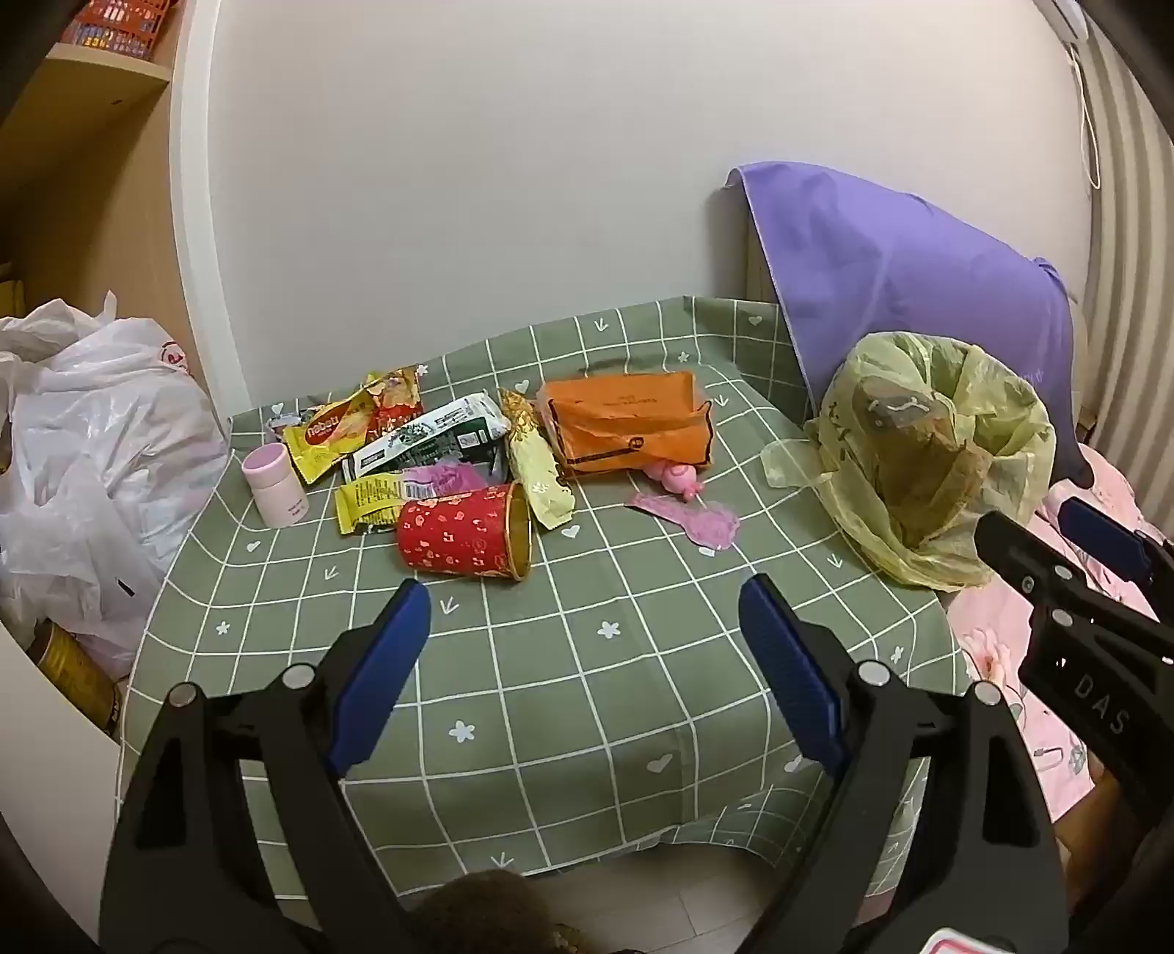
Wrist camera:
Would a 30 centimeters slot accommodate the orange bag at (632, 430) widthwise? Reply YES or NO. YES
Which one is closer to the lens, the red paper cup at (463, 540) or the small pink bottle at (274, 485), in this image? The red paper cup
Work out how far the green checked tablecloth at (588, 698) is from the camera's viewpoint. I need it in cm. 23.6 centimeters
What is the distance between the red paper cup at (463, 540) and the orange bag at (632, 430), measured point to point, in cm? 16.7 centimeters
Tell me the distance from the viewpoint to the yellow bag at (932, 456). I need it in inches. 9.7 inches
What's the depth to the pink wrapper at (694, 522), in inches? 14.1 inches
